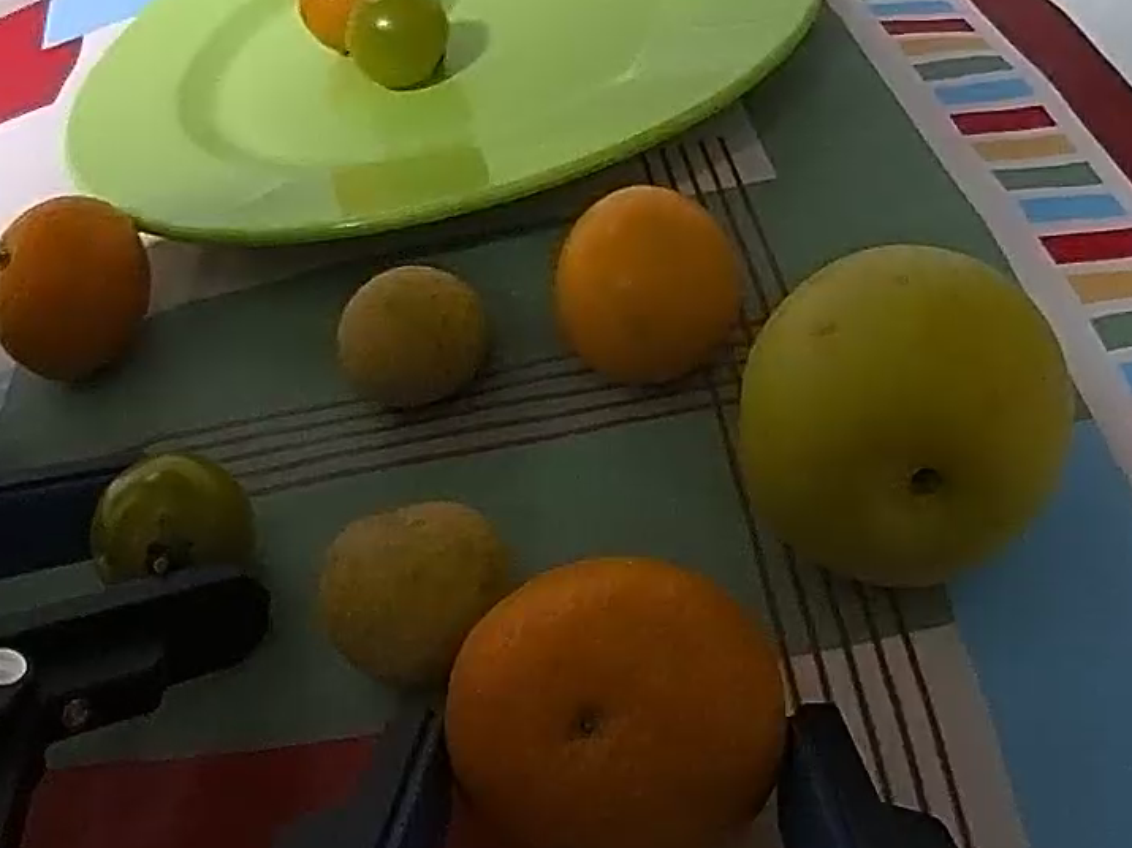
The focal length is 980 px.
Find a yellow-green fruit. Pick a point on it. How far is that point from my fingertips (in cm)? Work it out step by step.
Where the fingertips would meet: at (623, 733), depth ≈ 12.9 cm
Yellow-green fruit: at (410, 581), depth ≈ 13.3 cm
Ahead = object depth − fingertip depth = 13.3 − 12.9 = 0.4 cm
Right of the fingertips ≈ -2.9 cm
Down from the fingertips ≈ -2.0 cm
Straight-line distance = √(ahead² + right² + down²) = √(0.4² + (-2.9)² + (-2.0)²) = 3.5 cm
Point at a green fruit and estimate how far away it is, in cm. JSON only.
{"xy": [903, 388], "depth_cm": 11.8}
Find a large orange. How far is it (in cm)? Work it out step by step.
Position in the image: (613, 717)
Edges: (503, 600), (735, 831)
Apparent size = √((735 − 503)² + (831 − 600)²) = 327 px
Physical size ≈ 3.8 cm
Distance from the camera = focal length × physical size / apparent size = 980 × 3.8 / 327 = 11.4 cm
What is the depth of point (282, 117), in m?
0.24
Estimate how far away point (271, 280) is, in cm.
21.0
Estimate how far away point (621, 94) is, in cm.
21.7
